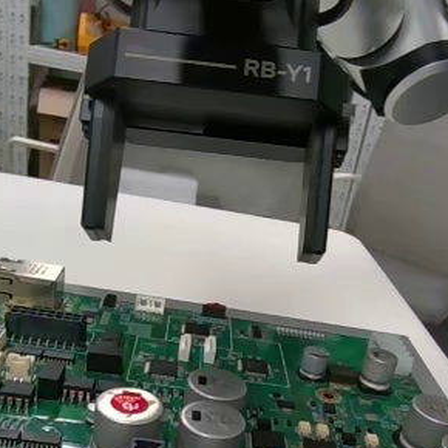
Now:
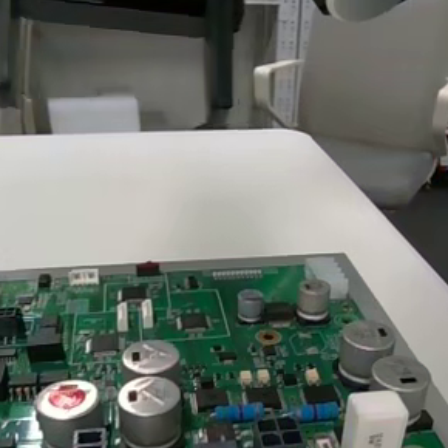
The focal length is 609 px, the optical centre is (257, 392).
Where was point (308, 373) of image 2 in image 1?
[367, 437]
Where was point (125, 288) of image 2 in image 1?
[189, 323]
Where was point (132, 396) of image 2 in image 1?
[196, 415]
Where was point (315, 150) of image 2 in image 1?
[365, 254]
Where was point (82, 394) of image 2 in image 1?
[145, 403]
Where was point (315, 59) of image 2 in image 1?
[374, 177]
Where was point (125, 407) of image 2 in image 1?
[188, 425]
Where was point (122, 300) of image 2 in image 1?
[186, 332]
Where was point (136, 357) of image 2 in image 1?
[203, 381]
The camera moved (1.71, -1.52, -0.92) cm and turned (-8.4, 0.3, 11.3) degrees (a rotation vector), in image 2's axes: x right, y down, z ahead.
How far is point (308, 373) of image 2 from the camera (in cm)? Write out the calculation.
In image 1: (367, 437)
Lens distortion: small
Without the rotation = (367, 437) rotated by (8.4, -0.3, -11.3) degrees = (362, 326)
Disparity in x = 362 - 308 = 54 px
Pixels from centre = 362 - 257 = 105 px
Depth = (focal length · move right - pixels from centre · move ahead) / disparity = (609 · 1.71 - 105 · (-0.92)) / 54 = (1041.39 - (-96.6)) / 54 = 1137.99 / 54 = 21.1 cm
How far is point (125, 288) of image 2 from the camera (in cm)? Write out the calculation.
In image 1: (189, 323)
Lens distortion: small
Without the rotation = (189, 323) rotated by (8.4, -0.3, -11.3) degrees = (162, 246)
Disparity in y = 246 - 288 = -42 px
Pixels from centre = 246 - 392 = -146 px
Depth = (focal length · move down - pixels from centre · move ahead) / disparity = (609 · (-1.52) - (-146) · (-0.92)) / (-42) = (-925.68 - 134.32) / (-42) = -1060 / (-42) = 25.2 cm
